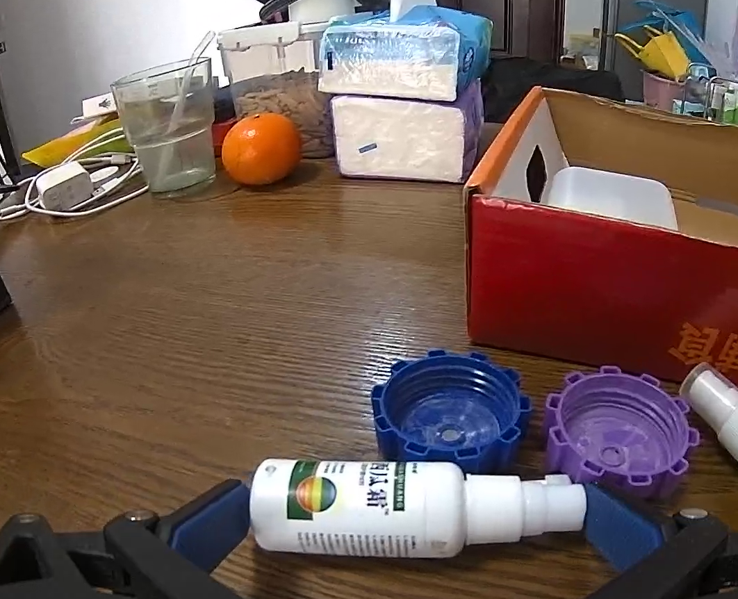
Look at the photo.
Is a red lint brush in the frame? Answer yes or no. No
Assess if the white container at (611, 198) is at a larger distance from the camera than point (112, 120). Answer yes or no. No
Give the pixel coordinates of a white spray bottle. (378, 506)
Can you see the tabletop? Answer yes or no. Yes
